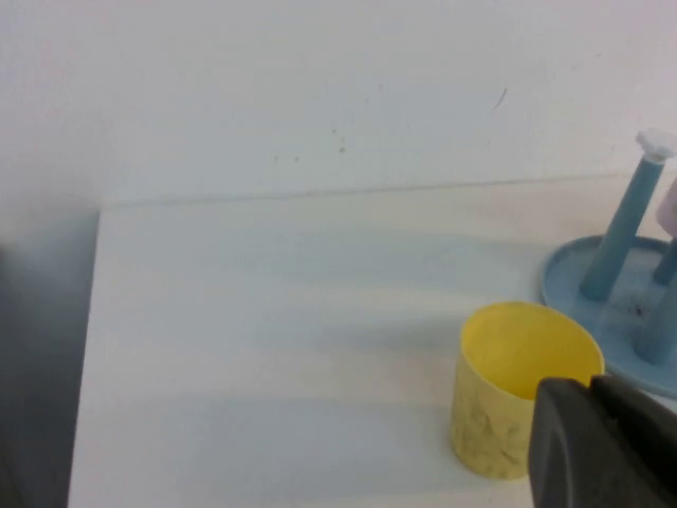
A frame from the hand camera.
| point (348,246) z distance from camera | 0.588 m |
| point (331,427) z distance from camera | 0.424 m |
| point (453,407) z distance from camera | 0.401 m |
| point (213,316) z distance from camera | 0.503 m |
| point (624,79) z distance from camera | 0.638 m |
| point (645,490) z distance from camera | 0.076 m |
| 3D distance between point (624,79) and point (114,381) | 0.547 m |
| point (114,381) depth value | 0.445 m |
